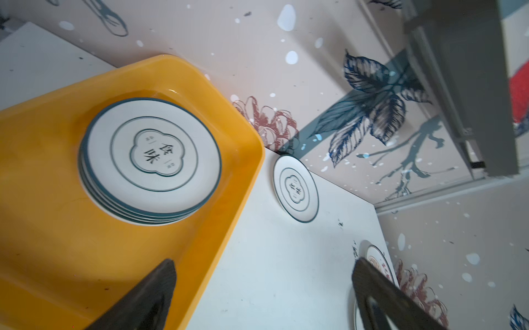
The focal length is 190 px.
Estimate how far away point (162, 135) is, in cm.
29.2
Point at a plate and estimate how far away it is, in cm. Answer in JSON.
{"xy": [296, 191], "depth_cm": 51.7}
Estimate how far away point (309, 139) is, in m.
0.524
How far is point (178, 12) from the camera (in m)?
0.282
